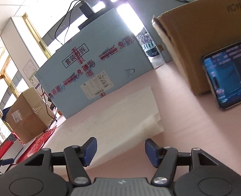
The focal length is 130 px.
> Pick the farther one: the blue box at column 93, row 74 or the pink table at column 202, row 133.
the blue box
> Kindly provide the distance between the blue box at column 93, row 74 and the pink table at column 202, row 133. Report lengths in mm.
465 mm
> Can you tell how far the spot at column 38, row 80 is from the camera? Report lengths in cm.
57 cm
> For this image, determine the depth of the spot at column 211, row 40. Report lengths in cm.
14 cm
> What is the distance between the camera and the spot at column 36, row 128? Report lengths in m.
0.76 m
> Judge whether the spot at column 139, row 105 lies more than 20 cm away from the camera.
yes
